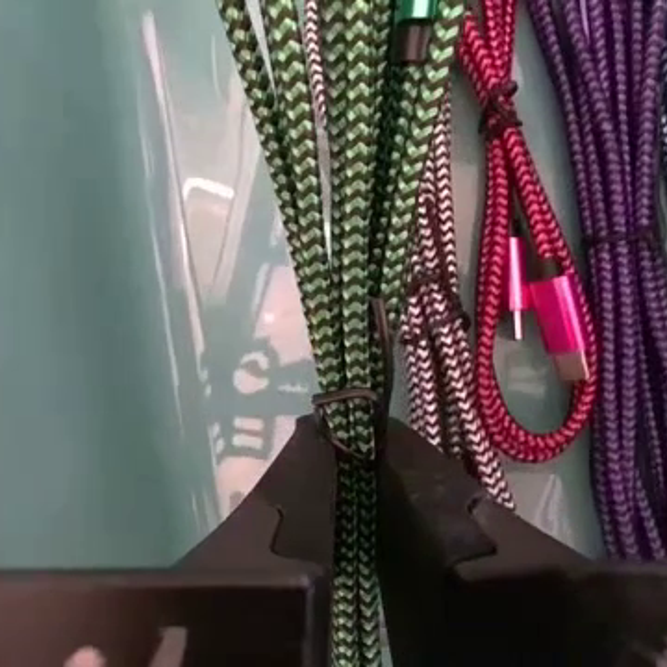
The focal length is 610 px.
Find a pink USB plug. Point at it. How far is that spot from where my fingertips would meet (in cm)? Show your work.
Where the fingertips would meet: at (354, 439), depth ≈ 10.9 cm
Pink USB plug: at (553, 297), depth ≈ 13.6 cm
Forward = object depth - fingertip depth = 13.6 - 10.9 = 2.7 cm
Right of the fingertips ≈ 4.7 cm
Down from the fingertips ≈ -2.7 cm
Straight-line distance = √(forward² + right² + down²) = √(2.7² + 4.7² + (-2.7)²) = 6.1 cm
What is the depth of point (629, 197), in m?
0.133
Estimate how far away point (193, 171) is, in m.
0.162
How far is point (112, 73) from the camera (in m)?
0.159
